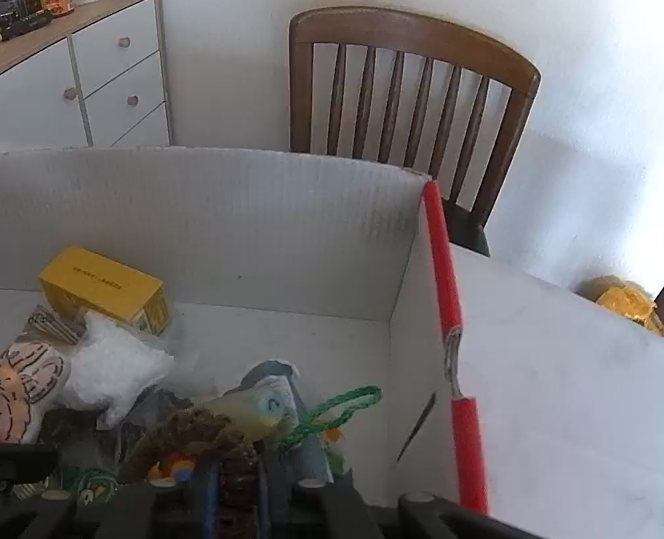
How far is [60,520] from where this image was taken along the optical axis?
65mm

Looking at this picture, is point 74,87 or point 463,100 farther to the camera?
point 463,100

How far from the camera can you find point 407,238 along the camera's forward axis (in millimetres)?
258

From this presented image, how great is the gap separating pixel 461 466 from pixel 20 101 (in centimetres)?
77.7

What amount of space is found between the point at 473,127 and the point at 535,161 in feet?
0.613

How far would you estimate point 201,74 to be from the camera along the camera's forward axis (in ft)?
3.433

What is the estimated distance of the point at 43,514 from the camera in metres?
0.065

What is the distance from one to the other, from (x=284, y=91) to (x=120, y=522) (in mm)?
1062

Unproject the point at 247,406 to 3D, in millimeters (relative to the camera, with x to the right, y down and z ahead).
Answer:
(-30, 48, 168)

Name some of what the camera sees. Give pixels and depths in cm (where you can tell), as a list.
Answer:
- white sideboard [94,86]: 80.6 cm
- brown scrunchie [227,491]

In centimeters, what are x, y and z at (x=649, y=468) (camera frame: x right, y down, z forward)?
(21.5, 11.5, 25.6)

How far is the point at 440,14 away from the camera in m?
0.844

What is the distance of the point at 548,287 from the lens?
14.15 inches

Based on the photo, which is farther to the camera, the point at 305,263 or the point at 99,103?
the point at 99,103

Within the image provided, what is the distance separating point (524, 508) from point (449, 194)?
2.750ft

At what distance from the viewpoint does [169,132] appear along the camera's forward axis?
1141 millimetres

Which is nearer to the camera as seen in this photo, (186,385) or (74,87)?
(186,385)

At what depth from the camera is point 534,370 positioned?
299 mm
